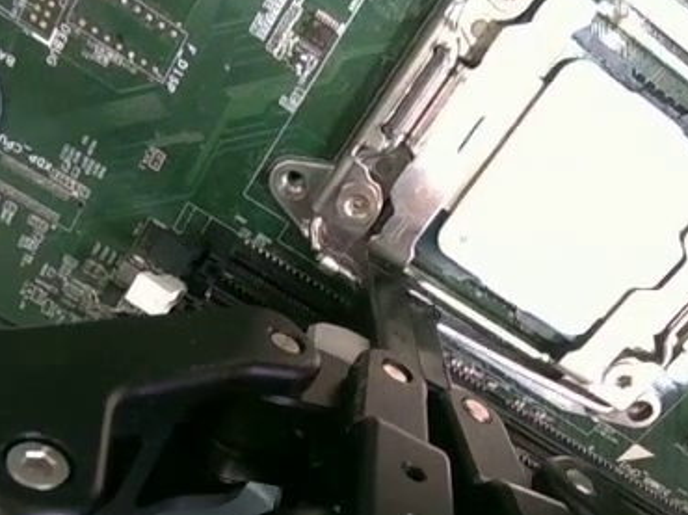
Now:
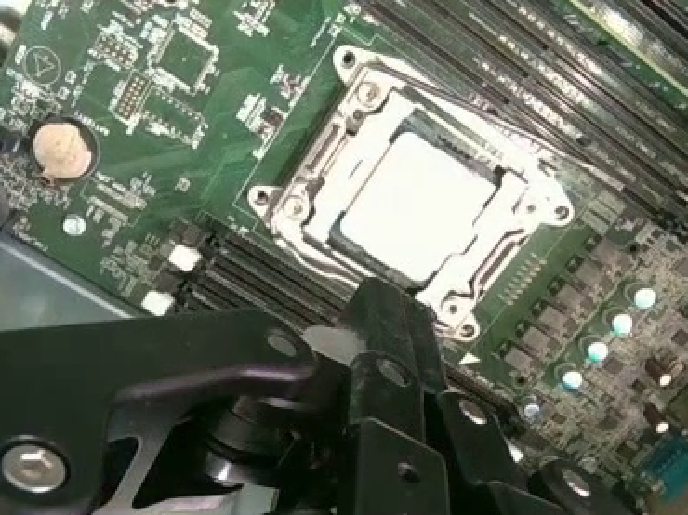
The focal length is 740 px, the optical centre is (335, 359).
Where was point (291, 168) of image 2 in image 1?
[349, 128]
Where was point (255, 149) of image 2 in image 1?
[285, 93]
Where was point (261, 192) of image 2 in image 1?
[293, 173]
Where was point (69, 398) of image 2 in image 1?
on the gripper
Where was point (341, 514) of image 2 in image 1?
on the gripper
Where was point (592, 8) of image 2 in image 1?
out of view
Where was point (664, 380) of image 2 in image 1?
out of view
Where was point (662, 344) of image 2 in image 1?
out of view
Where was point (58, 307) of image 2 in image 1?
out of view
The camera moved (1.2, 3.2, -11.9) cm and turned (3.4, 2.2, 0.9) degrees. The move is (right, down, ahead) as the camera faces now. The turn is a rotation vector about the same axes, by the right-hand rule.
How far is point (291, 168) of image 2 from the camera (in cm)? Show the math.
Match in image 1: (349, 128)
Lens distortion: small
With the camera's turn undone = (349, 128) rotated by (-3.4, -2.2, -0.9) degrees = (317, 175)
Parallax in x = 317 - 291 = 26 px
Pixels from centre = 317 - 335 = -18 px
Depth = (focal length * move right - pixels from centre * move ahead) / parallax = (740 * 1.2 - (-18) * (-11.9)) / 26 = (888 - 214.2) / 26 = 673.8 / 26 = 25.9 cm
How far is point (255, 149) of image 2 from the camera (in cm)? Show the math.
Match in image 1: (285, 93)
Lens distortion: small
With the camera's turn undone = (285, 93) rotated by (-3.4, -2.2, -0.9) degrees = (254, 142)
Parallax in y = 142 - 149 = -7 px, too small to triangulate
Depth ≈ 26.2 cm
